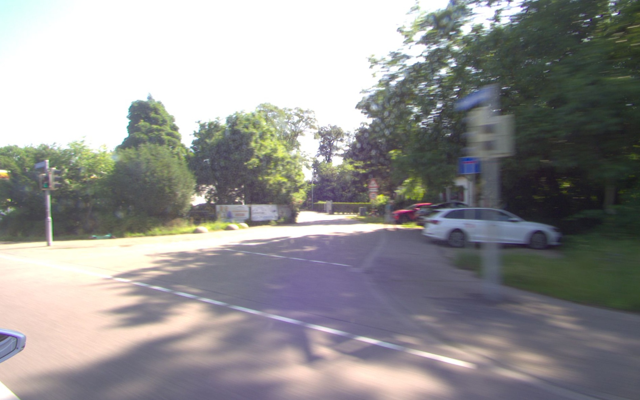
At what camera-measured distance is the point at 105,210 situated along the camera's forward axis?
19275 millimetres

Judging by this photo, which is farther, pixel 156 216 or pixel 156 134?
pixel 156 134

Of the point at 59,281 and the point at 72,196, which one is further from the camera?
the point at 72,196

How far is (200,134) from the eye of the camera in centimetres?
2929

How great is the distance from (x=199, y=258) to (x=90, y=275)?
2722 mm

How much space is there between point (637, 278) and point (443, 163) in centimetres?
852

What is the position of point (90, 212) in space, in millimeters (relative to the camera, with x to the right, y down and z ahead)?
(-13083, 659, 18924)

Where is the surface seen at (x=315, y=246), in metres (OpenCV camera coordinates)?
(-0.17, 1.60, 11.77)

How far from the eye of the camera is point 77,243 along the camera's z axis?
1449cm

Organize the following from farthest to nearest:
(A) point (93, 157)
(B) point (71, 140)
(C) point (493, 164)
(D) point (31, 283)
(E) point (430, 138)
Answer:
1. (A) point (93, 157)
2. (B) point (71, 140)
3. (E) point (430, 138)
4. (D) point (31, 283)
5. (C) point (493, 164)

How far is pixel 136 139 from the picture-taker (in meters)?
23.9

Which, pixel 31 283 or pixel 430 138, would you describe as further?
pixel 430 138

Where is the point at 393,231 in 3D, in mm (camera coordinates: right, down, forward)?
(3907, 1638, 17669)

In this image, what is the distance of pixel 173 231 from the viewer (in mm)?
18807

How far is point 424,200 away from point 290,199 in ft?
37.6

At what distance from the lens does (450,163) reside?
571 inches

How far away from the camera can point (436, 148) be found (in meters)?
14.4

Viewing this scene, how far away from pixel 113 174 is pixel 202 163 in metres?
9.30

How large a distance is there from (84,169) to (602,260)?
23117 millimetres

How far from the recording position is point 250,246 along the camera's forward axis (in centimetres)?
1169

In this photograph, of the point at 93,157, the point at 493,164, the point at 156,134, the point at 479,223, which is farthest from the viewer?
the point at 156,134

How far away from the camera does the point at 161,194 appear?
62.8ft

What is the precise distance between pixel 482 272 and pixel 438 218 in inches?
200
